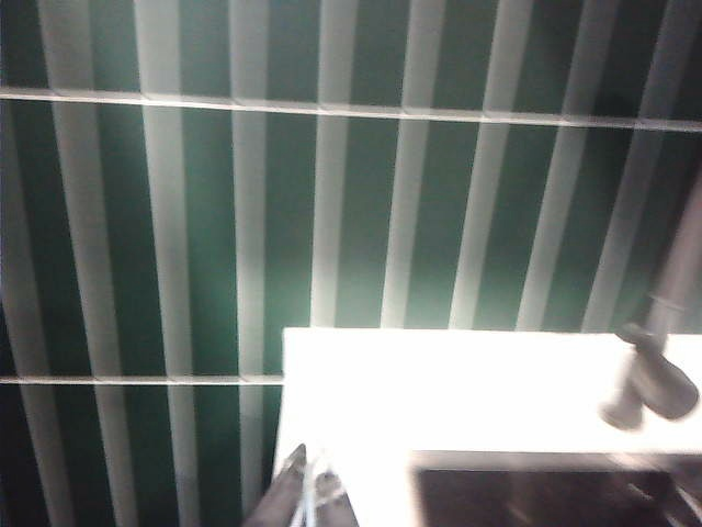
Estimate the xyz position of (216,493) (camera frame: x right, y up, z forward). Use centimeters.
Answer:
(-17.6, -27.9, 61.1)

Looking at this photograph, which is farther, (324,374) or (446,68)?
(324,374)

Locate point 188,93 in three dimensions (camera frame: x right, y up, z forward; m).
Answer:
(-0.155, 0.154, 0.451)

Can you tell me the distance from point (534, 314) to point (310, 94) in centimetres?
33.6

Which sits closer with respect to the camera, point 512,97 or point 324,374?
point 512,97

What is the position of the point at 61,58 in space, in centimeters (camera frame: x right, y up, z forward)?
(-26.0, 17.9, 43.4)

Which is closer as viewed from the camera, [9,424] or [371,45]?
[371,45]

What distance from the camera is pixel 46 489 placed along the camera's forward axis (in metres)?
0.59

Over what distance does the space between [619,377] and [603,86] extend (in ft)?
0.93

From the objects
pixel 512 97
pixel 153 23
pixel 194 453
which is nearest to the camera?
pixel 153 23

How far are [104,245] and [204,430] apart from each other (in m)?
0.24

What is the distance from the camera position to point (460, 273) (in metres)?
0.53

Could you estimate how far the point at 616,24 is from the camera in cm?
45.1

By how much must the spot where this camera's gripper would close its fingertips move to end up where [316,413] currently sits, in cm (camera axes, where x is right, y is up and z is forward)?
(-3.5, -11.2, 40.8)

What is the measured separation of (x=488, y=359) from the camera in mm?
561

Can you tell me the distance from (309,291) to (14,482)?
0.42 metres

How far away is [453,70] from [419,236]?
6.33 inches

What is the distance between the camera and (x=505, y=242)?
1.716ft

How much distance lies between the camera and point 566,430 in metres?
0.50

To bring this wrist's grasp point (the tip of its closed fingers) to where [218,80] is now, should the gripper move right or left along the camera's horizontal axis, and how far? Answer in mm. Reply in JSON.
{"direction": "left", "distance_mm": 118}

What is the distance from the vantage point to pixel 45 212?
479 millimetres

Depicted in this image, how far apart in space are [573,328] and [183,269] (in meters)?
0.43

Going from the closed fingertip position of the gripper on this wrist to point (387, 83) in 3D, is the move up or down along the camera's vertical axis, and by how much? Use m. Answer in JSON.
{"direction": "up", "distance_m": 0.204}

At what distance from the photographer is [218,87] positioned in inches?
17.73

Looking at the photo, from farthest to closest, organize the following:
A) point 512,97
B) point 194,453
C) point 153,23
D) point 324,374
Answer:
point 194,453
point 324,374
point 512,97
point 153,23

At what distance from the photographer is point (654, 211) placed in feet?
1.71

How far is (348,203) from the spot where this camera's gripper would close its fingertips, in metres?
0.41
